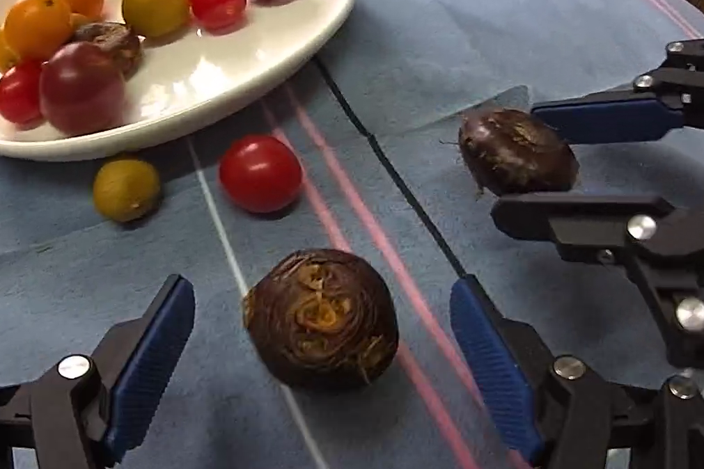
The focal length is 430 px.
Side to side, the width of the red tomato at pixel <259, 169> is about 1 inch.
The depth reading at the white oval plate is 8 inches.
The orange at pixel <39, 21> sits 6 inches from the camera.
